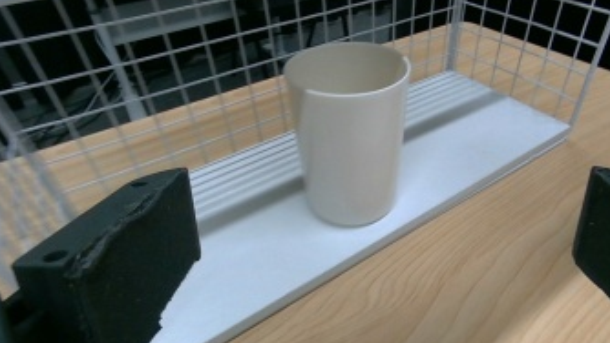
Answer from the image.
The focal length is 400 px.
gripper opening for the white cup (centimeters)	6.3
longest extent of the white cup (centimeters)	11.9
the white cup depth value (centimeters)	26.3
